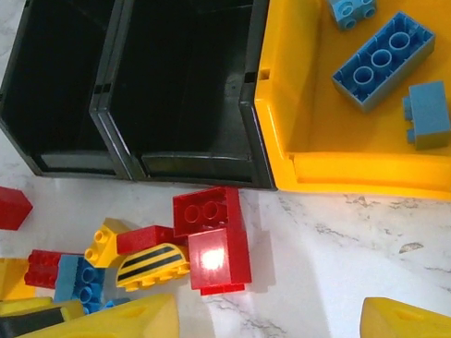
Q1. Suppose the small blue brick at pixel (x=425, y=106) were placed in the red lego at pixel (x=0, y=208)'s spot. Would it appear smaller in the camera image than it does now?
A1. yes

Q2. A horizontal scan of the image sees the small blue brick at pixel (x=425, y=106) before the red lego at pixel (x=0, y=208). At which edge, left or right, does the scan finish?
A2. left

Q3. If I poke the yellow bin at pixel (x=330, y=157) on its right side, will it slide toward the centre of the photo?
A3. yes

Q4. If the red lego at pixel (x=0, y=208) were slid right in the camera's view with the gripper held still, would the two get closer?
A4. yes

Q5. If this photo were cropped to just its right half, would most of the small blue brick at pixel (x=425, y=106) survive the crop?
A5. yes

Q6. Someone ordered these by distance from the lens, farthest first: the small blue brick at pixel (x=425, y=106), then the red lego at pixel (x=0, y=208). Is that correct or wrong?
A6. wrong

